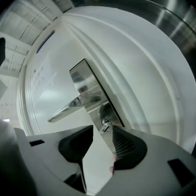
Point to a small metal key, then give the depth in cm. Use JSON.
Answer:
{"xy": [105, 125], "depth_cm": 13.8}

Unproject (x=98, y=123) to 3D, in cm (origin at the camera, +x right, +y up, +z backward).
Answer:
(0.0, -6.9, -14.8)

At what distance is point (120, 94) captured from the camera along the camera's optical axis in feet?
0.36

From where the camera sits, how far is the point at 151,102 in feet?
0.28

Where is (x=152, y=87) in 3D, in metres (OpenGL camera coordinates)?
(0.100, 0.019, -0.080)

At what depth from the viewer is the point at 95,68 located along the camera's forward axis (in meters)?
0.15

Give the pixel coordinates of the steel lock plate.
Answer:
(92,97)

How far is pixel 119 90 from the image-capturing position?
4.30 inches

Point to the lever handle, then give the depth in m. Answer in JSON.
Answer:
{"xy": [70, 106], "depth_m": 0.095}

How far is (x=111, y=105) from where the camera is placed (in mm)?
135

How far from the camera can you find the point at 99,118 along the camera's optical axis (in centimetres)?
14.5

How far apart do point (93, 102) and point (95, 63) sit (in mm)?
108

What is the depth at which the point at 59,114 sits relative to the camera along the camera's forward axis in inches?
4.19

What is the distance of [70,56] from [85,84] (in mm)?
137

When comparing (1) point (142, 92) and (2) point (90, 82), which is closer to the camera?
(1) point (142, 92)

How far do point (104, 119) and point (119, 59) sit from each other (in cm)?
14.2

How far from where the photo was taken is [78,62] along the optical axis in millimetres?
168

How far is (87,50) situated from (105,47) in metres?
0.05

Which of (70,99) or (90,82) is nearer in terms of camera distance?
(90,82)

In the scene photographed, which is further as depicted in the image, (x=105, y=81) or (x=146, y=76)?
(x=105, y=81)
